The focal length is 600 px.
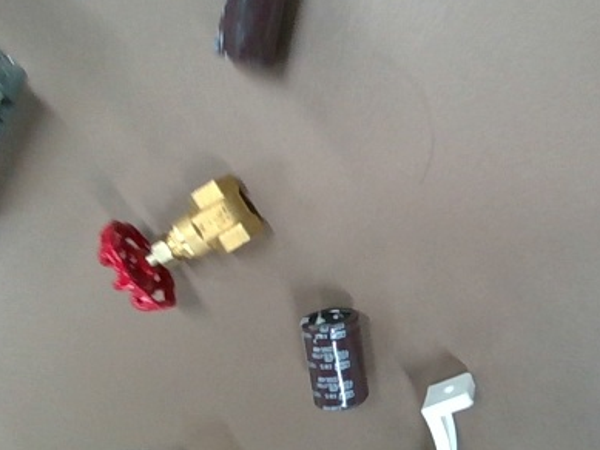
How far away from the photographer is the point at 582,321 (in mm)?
282

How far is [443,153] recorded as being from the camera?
285 millimetres

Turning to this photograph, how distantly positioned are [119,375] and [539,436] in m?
0.245

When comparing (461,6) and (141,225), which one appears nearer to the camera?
(461,6)

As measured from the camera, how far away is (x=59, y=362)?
0.376m

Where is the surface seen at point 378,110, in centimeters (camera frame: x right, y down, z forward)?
(3.8, -5.5, 28.9)

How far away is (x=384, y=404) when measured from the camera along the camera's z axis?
323 millimetres

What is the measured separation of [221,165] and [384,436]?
0.174 meters

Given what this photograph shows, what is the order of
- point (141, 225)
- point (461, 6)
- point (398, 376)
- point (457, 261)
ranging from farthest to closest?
point (141, 225), point (398, 376), point (457, 261), point (461, 6)

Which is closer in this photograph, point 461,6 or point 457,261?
point 461,6

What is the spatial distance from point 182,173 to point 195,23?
0.246ft

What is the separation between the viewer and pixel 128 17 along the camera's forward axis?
315 millimetres

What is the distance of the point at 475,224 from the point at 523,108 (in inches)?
2.32

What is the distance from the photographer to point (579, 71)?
0.853ft

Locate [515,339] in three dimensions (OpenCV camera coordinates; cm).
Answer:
(11.1, 5.9, 29.4)

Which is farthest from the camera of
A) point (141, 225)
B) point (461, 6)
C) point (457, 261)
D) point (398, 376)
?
point (141, 225)

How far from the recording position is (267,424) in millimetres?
346

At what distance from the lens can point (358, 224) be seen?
0.999 feet

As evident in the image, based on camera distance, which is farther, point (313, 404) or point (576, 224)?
point (313, 404)

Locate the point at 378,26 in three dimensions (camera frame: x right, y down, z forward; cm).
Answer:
(3.7, -9.2, 28.1)

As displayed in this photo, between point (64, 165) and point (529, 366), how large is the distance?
0.894 ft

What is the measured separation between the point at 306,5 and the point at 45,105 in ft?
0.501

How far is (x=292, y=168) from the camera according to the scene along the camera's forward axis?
308 mm
